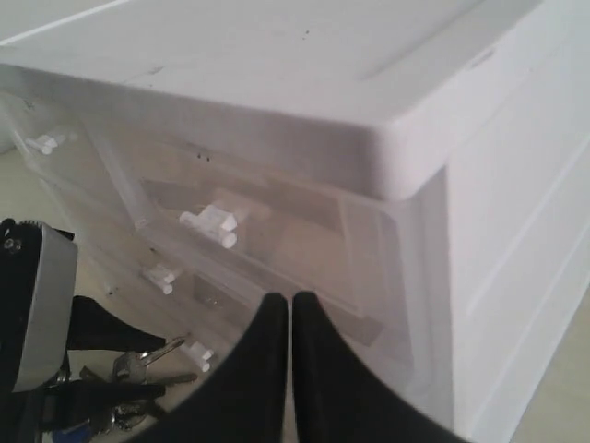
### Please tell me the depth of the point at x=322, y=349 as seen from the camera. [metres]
Around 0.086 metres.

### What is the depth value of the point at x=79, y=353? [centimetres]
Around 36.2 centimetres.

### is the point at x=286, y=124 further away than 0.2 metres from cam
No.

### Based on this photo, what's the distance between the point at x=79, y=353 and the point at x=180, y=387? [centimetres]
Around 10.1 centimetres.

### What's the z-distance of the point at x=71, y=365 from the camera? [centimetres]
Around 35.3 centimetres.

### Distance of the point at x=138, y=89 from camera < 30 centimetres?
Yes.

